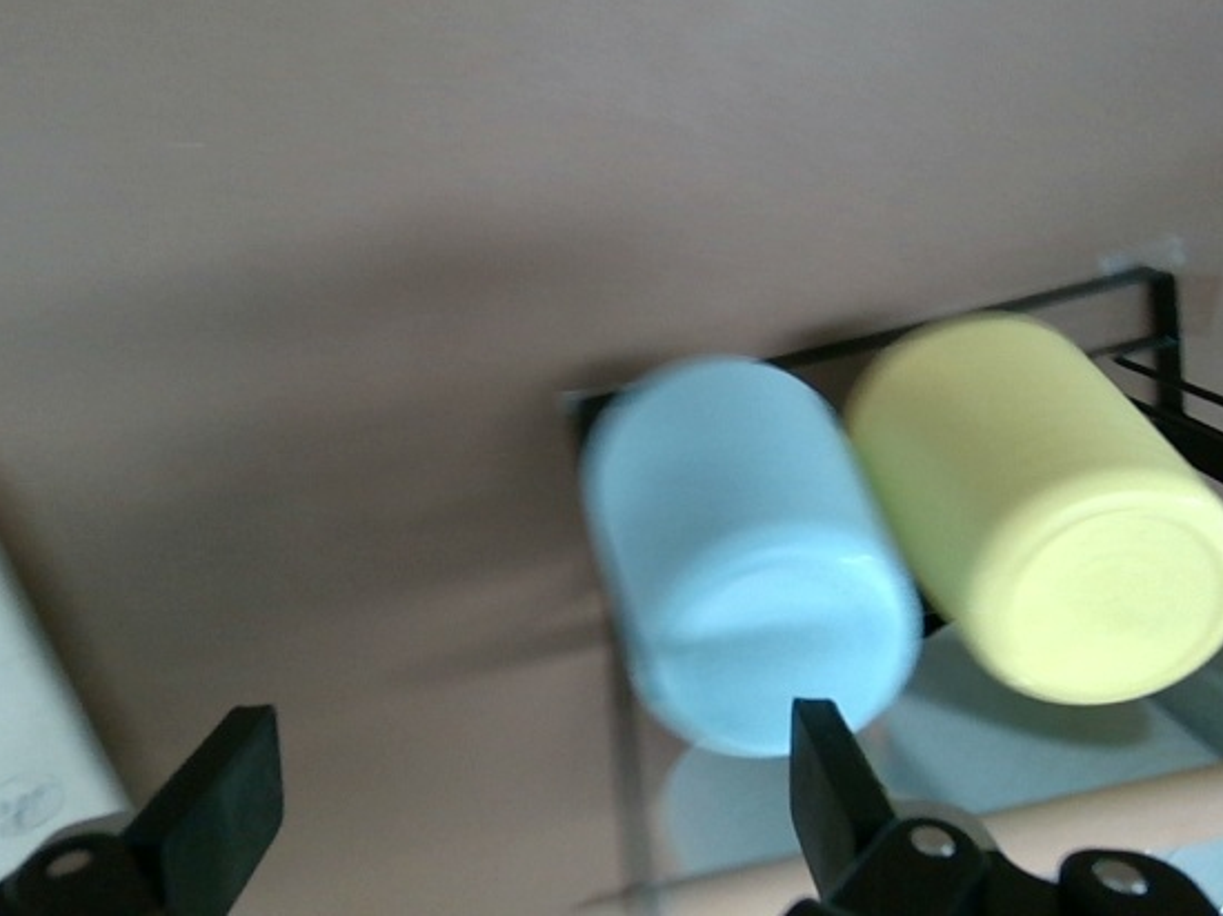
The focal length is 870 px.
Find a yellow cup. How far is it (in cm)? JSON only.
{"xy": [1084, 561], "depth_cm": 17.7}
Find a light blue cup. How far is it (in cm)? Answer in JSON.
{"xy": [757, 581], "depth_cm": 19.2}
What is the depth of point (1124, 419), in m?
0.194
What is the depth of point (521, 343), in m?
0.321
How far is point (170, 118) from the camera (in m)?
0.292
